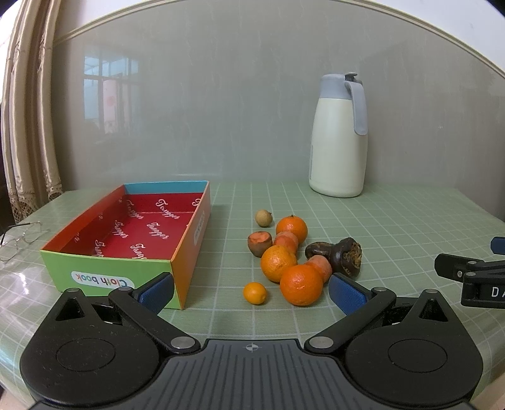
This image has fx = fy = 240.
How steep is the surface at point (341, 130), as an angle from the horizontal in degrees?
88
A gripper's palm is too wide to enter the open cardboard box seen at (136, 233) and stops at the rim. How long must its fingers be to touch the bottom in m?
0.058
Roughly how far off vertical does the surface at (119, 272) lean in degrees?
1
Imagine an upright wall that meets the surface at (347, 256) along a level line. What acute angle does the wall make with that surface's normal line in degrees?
45
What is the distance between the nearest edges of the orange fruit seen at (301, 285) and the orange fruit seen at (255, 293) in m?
0.014
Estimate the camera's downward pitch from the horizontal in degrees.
22
